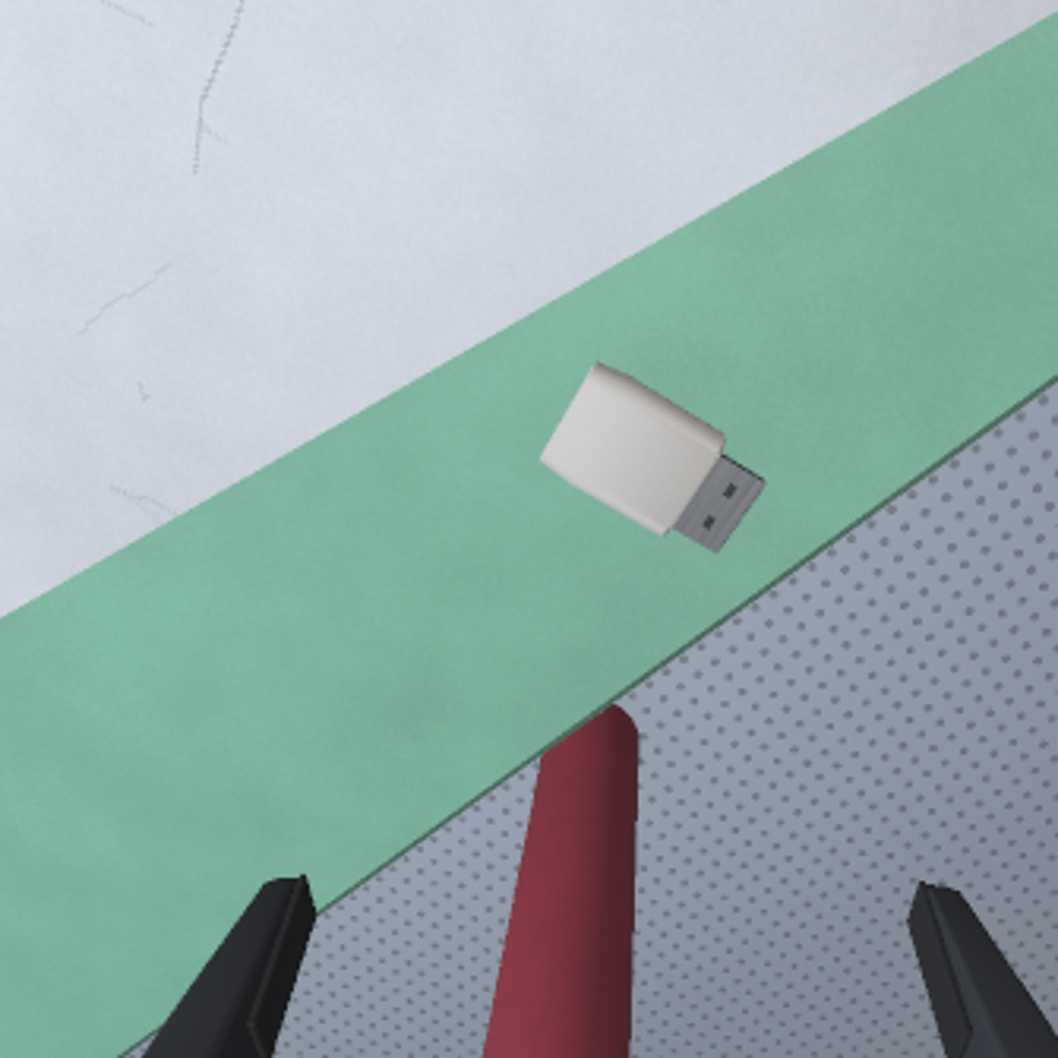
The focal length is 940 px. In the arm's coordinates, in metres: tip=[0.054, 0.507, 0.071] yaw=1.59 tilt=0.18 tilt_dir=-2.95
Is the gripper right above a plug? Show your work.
Plug: pixel (652, 459)
Spot straight below the gripper: (626, 669)
Error right in the picture ≈ 0.003 m
Error up in the picture ≈ 0.041 m
Picture right, in the arm's axes = (cos(yaw), sin(yaw)) = (cos(1.59), sin(1.59)) = (-0.019, 1.000)
Picture up, in the arm's axes = (-sin(yaw), cos(yaw)) = (-1.000, -0.019)
Move = error right · picture right + error up · picture up = 0.003 · (-0.019, 1.000) + 0.041 · (-1.000, -0.019) = (-0.041, 0.002) m
Target = tip + move = (0.054, 0.507) + (-0.041, 0.002) = (0.013, 0.509) m
Distance to move = √((-0.041)² + 0.002²) = 0.041 m
Lined up (within 0.02 m)? 0.041 ≥ 0.02, so no
